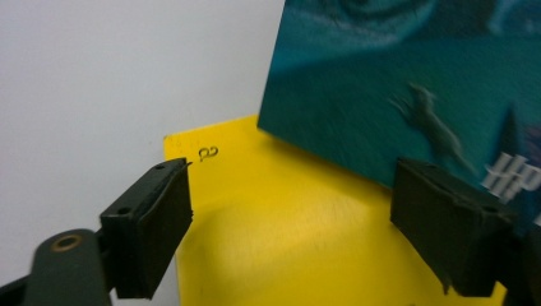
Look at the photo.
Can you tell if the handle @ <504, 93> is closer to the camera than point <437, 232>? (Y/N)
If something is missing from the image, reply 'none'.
none
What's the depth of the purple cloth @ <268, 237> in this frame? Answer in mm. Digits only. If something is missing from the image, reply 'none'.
none
Is point <470, 172> further away from the camera than point <87, 182>? (Y/N)
N.
What is the Euclidean distance between point <291, 288> and point <355, 17>? Answer in mm. Digits only.
118
Can you see a yellow cover? (Y/N)
Y.
